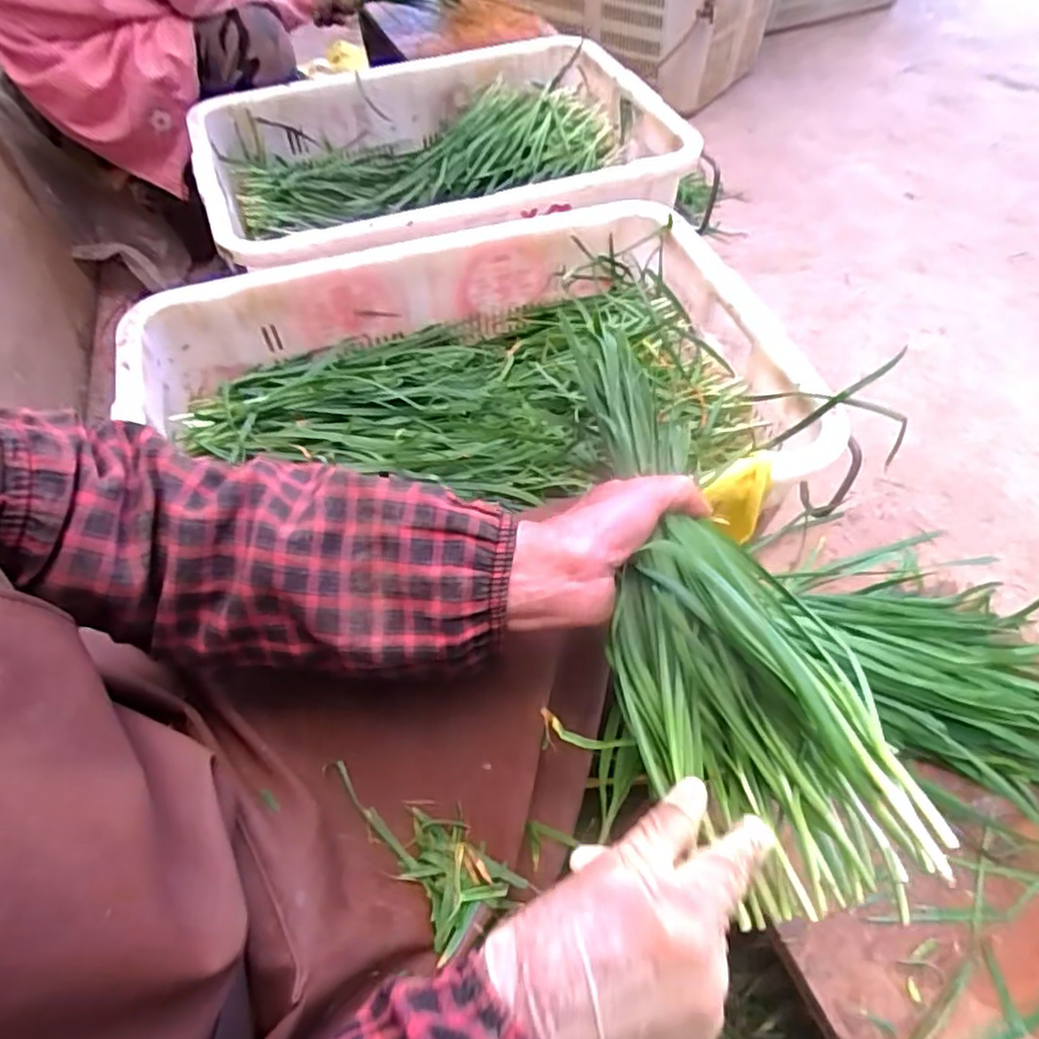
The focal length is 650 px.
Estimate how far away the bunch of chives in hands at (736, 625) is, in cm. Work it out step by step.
Endpoints: (574, 335), (932, 873)
Physical size ≈ 38.0 cm
Apparent size = √((932 − 574)² + (873 − 335)²) = 646 px
Depth = focal length × physical size / apparent size = 650 × 38.0 / 646 = 38.2 cm
